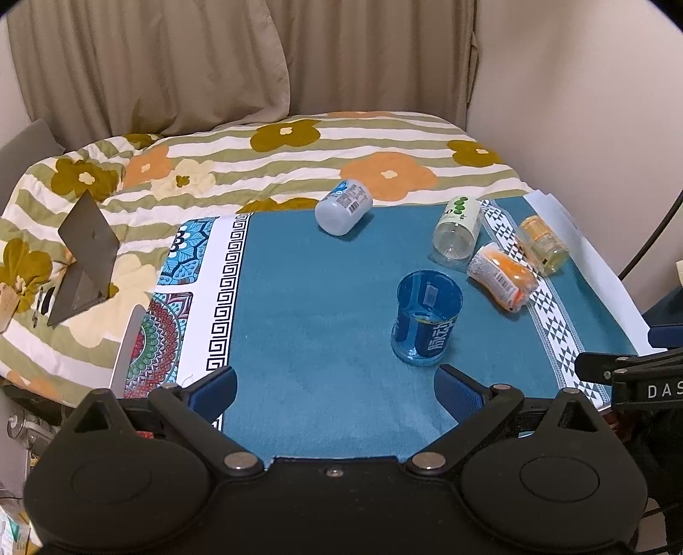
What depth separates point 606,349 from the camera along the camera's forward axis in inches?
12.57

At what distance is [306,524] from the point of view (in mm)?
44

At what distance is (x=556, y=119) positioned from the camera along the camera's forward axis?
77.4cm

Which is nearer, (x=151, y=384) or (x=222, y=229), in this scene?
(x=151, y=384)

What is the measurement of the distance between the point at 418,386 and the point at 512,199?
0.456 metres

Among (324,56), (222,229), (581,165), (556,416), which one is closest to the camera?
(556,416)

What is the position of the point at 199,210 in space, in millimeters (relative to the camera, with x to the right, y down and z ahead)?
(-396, -250, 844)

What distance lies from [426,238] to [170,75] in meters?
1.404

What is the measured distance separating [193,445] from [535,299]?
17.87 inches

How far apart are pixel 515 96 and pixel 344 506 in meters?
1.420

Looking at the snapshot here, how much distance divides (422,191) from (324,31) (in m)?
0.936

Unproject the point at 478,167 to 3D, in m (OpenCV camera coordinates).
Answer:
(0.483, -0.437, 0.936)

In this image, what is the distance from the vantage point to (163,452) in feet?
0.189

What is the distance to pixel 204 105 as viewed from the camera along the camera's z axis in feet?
3.934

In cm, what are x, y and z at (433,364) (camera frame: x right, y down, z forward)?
(10.9, 7.6, 33.6)

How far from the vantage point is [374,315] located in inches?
15.00

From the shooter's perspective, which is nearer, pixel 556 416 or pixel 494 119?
pixel 556 416

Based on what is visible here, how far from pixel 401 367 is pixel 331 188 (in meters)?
0.667

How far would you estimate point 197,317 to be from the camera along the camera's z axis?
1.255 ft

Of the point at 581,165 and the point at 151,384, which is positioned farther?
the point at 581,165

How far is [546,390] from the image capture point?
30.5cm

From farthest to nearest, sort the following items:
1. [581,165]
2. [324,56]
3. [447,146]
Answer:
[324,56] → [447,146] → [581,165]

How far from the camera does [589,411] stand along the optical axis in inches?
2.75
